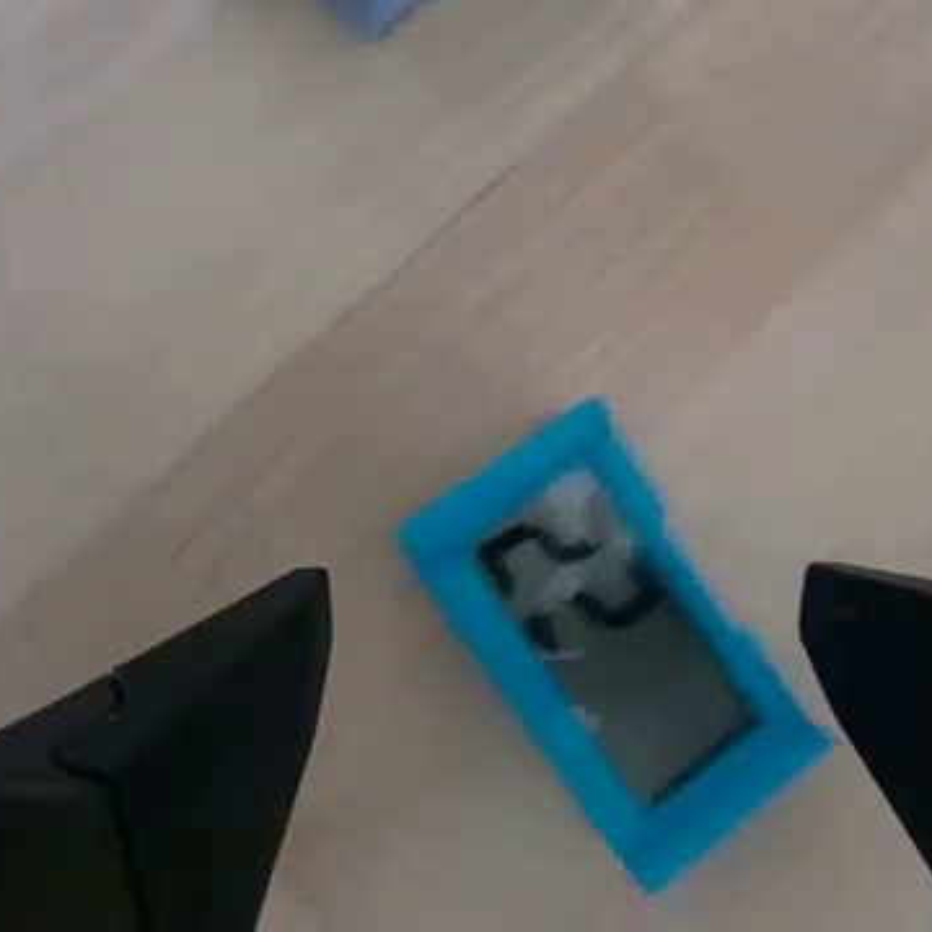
How far do I shift left or right to line up with the little light blue block at pixel (x=666, y=824)? I need it in millimeters.

right 13 millimetres

The small blue clock at pixel (x=661, y=713): lateral and vertical shift needed to align the TCP? I need it in millimeters.

right 13 millimetres, down 20 millimetres

How much distance separates the camera from the little light blue block at pixel (x=666, y=824)? I need it in millimeters.

119 millimetres

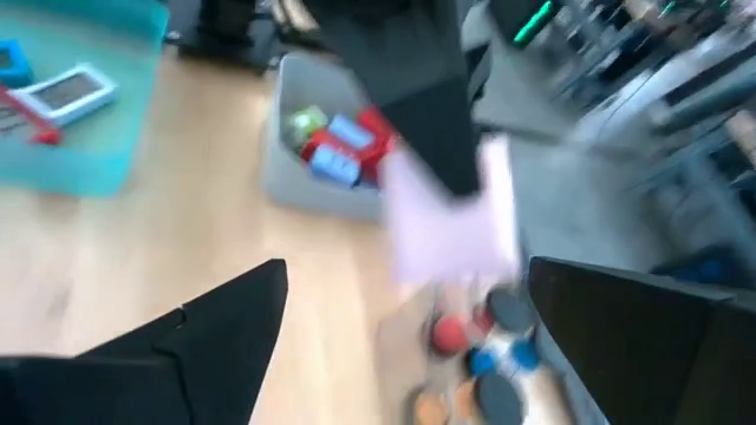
How far do I shift left or right to line up with the blue block at pixel (x=345, y=129)? I need it in millimeters.

left 45 millimetres

How much distance separates the camera from the blue block at pixel (x=345, y=129)? I need it in millimeters.

413 millimetres

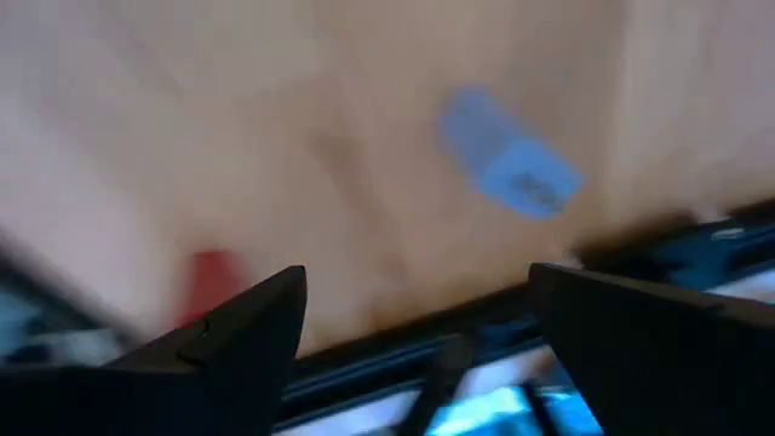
How far do I shift left or right to line up with the light blue block at pixel (x=521, y=173)? I need it in millimeters.

right 44 millimetres

How much distance separates the camera from the light blue block at pixel (x=521, y=173)? I need it in millimeters.

160 millimetres

